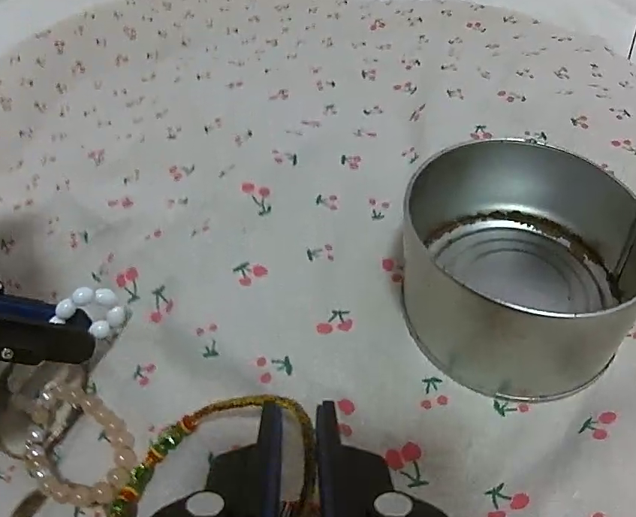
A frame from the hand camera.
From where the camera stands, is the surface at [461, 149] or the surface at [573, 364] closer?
surface at [573, 364]
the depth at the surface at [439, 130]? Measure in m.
0.259
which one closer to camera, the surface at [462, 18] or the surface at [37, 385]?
surface at [37, 385]
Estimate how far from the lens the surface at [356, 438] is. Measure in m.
0.145
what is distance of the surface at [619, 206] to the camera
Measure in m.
0.160
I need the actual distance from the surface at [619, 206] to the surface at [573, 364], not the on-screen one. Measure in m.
0.074
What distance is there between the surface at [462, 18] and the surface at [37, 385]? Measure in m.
0.439
